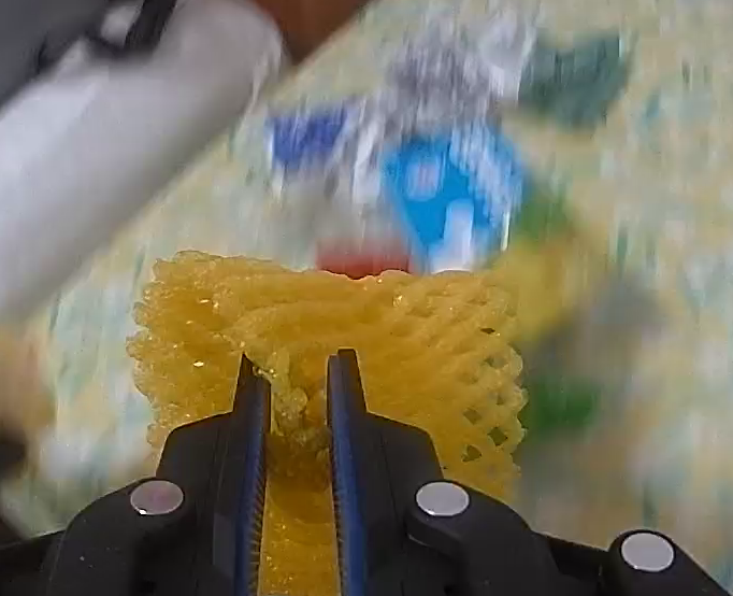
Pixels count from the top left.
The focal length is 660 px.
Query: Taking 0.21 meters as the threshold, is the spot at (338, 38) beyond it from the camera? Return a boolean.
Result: true
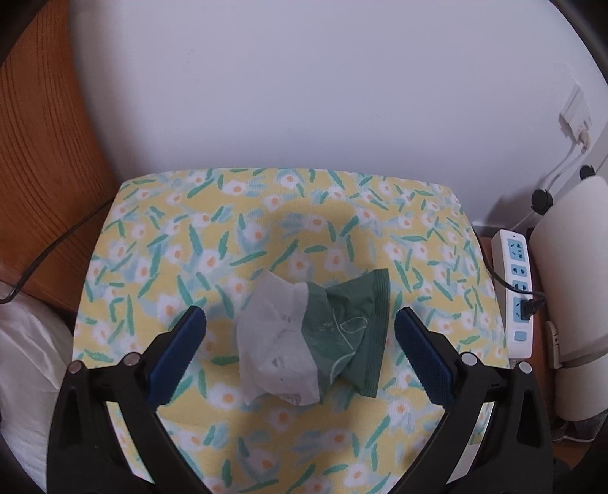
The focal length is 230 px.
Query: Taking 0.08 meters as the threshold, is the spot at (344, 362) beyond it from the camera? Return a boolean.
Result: true
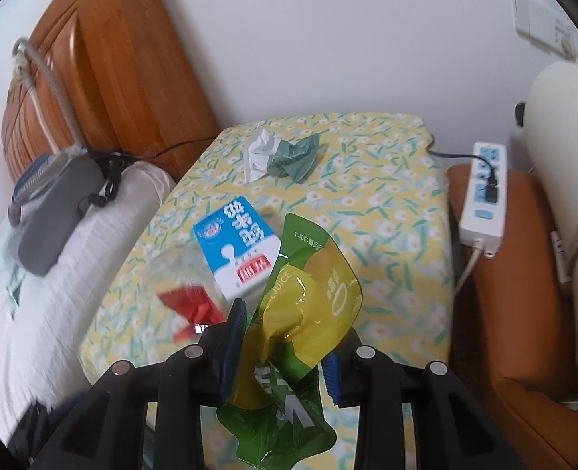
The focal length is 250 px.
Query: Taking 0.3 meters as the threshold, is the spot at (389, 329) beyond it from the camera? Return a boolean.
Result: false
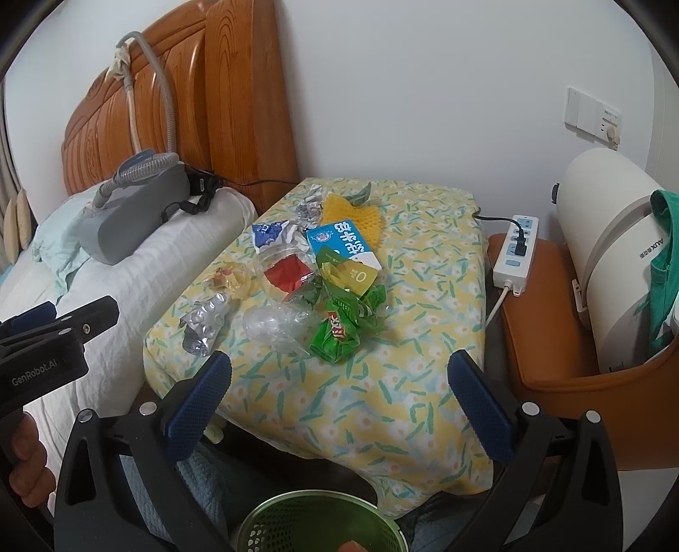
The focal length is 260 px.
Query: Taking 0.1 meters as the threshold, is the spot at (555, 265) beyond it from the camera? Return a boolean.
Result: true
